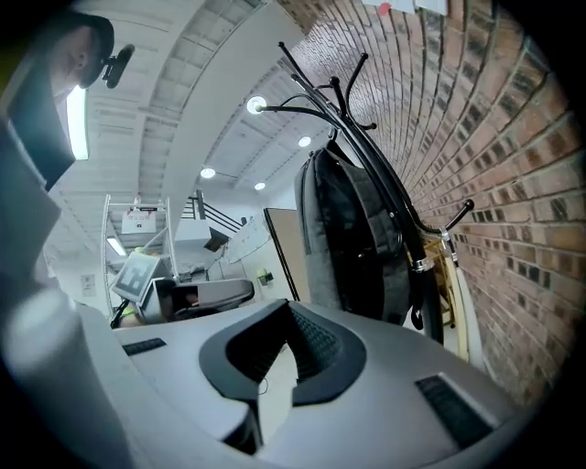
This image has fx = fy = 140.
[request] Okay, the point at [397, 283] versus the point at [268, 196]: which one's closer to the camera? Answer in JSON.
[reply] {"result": "point at [397, 283]"}
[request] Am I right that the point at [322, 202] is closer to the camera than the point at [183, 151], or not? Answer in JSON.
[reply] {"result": true}
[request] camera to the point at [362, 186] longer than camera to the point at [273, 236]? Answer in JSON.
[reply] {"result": false}
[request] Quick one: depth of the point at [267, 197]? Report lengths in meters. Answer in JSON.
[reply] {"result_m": 6.22}
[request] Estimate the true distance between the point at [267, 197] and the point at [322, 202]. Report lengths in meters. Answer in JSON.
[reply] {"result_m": 6.30}
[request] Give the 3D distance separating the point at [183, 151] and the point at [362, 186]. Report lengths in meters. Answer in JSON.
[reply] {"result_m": 1.99}
